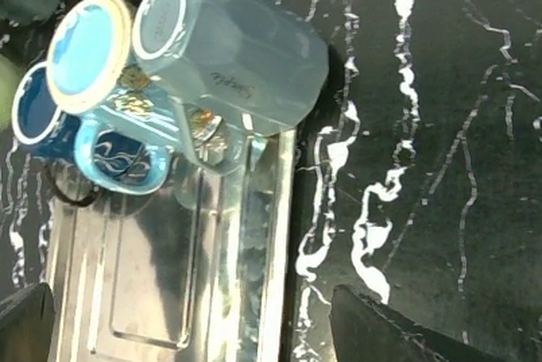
Q1. which way from the mug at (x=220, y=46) are the jaws in the image, right or left?
A1. Left.

Q2. What displacement of the mug at (x=220, y=46), in camera-frame left/right, up/down and forward/back, would make it coincide with the metal tray at (x=166, y=280)? In metres, please. No need to be exact.
A2. 0.04 m to the left, then 0.15 m down, then 0.14 m forward.

